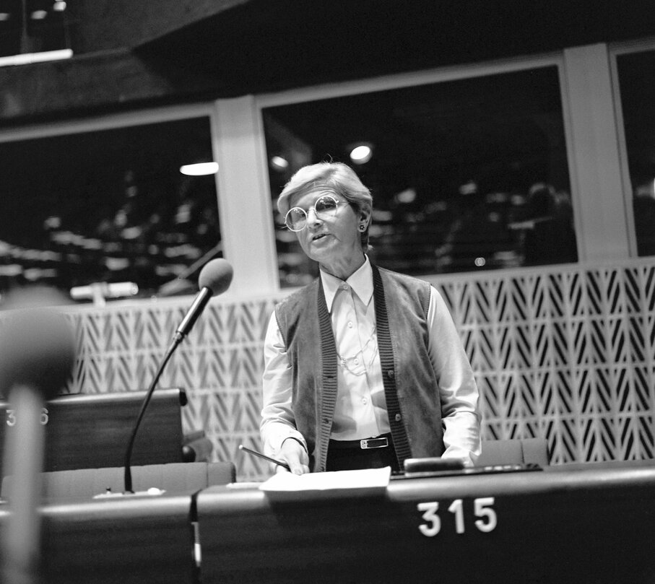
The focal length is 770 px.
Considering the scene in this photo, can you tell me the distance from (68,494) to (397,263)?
8.26 ft

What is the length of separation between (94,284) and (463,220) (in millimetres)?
2402

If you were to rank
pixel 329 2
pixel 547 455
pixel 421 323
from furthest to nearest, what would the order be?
pixel 329 2, pixel 547 455, pixel 421 323

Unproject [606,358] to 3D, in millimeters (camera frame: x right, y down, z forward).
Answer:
(1537, 365, 4258)

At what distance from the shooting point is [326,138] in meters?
4.77

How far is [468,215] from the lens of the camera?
4570 millimetres

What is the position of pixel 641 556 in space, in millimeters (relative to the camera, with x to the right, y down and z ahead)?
(499, 420, 1229)

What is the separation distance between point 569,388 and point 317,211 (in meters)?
2.57

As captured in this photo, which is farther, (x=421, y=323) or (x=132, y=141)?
(x=132, y=141)

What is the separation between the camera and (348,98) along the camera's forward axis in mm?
4750

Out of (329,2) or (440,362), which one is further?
(329,2)

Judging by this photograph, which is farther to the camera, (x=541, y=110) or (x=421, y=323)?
(x=541, y=110)

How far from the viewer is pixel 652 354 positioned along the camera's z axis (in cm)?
422

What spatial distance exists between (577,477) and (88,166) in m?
4.45

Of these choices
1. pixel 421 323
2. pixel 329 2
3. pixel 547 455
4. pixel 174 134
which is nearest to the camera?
pixel 421 323

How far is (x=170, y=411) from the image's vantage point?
2.80 m

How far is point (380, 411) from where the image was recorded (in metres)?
2.11

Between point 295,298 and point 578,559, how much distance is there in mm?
1276

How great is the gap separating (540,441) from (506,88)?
255 cm

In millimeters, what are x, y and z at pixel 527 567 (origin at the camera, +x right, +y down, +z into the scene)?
(322, 443, 1245)

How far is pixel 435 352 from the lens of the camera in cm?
219

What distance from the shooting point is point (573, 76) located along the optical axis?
4445 mm

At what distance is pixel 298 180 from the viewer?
229 cm
